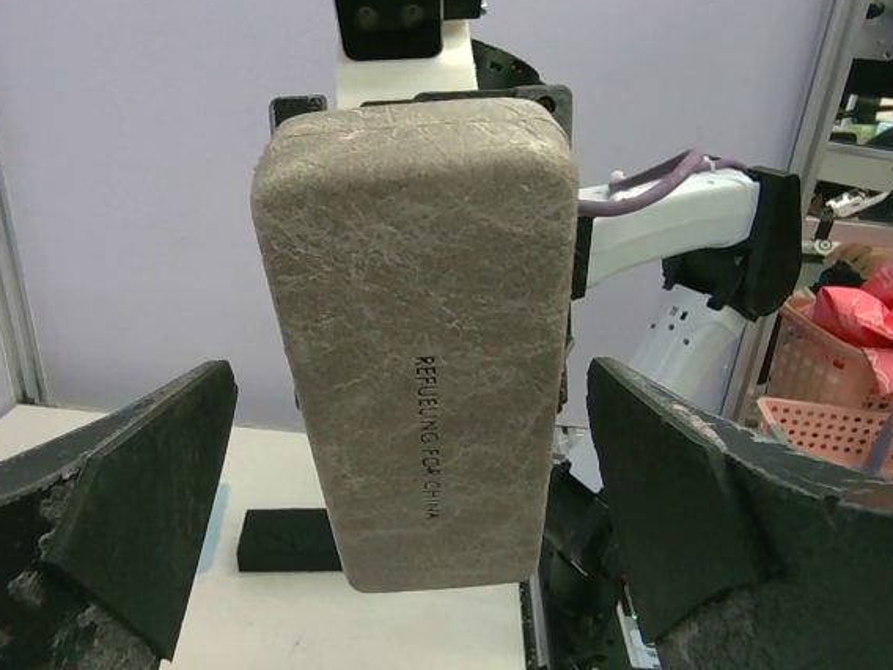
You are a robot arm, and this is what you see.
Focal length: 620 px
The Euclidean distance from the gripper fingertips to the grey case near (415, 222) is 4.5 centimetres.
